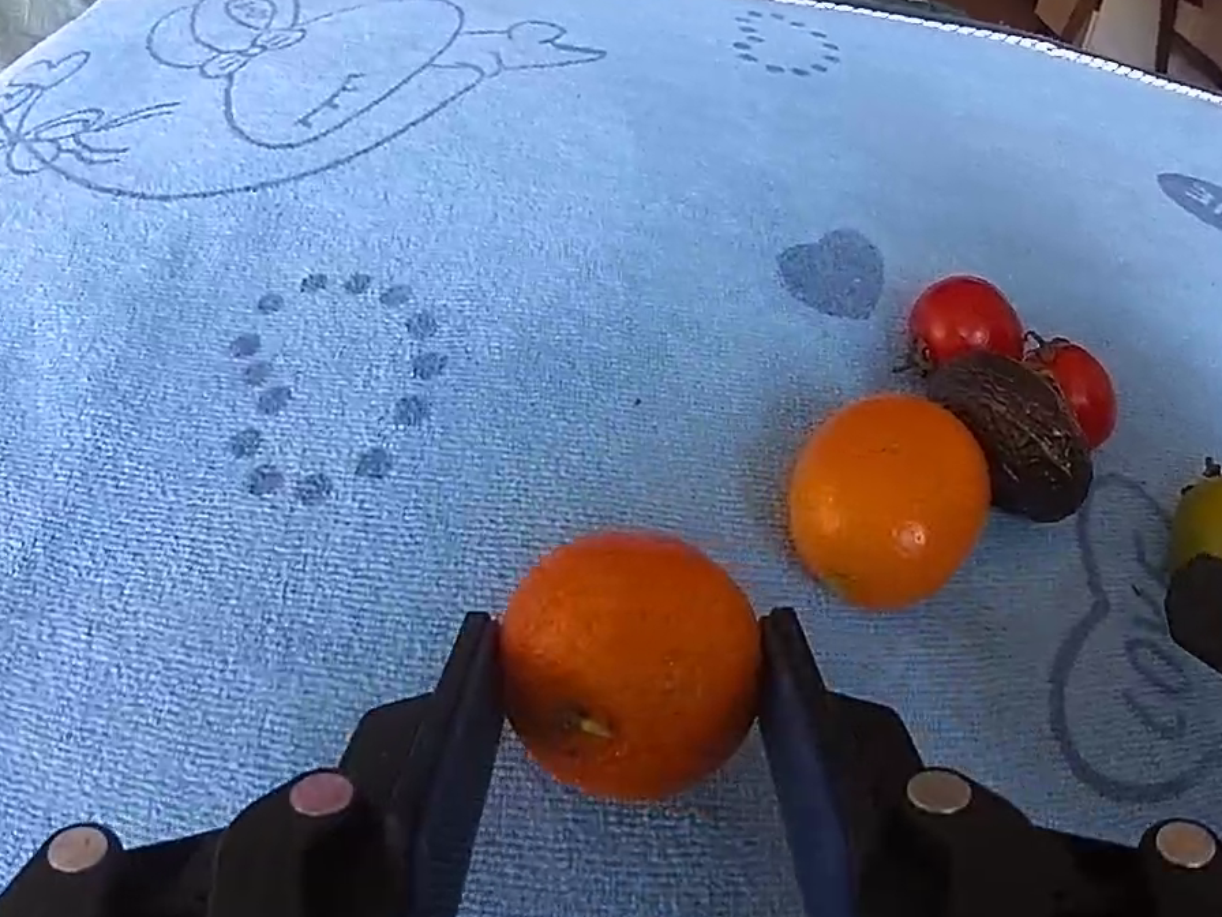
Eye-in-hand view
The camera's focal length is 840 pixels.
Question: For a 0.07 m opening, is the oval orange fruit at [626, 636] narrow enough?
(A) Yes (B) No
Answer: A

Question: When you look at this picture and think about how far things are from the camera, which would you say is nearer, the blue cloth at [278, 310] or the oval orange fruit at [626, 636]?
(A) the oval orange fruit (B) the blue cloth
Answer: A

